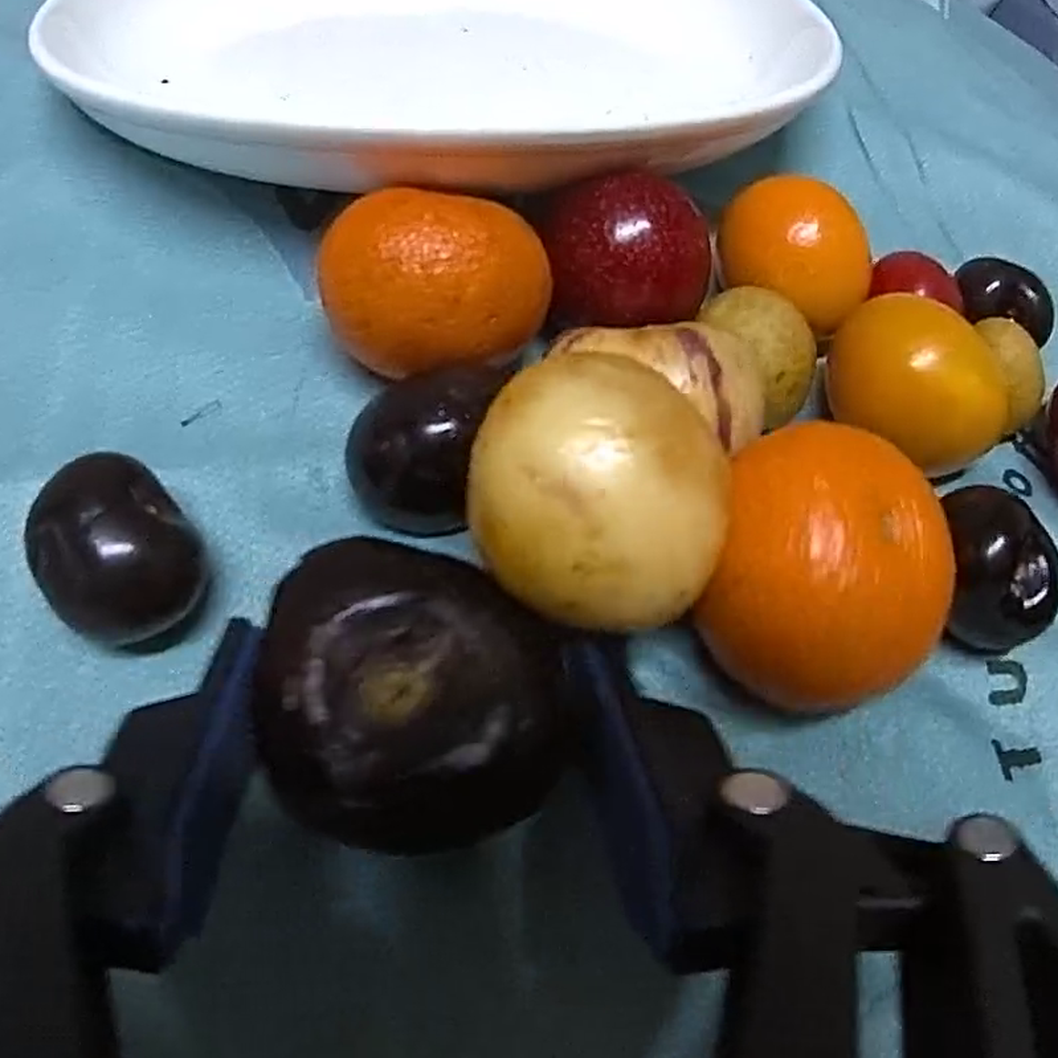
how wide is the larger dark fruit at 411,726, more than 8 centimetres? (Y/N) N
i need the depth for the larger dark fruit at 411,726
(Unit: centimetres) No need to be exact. approximately 10 centimetres
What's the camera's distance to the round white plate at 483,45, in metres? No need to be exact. approximately 0.26 metres
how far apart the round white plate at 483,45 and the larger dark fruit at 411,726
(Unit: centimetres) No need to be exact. approximately 24 centimetres
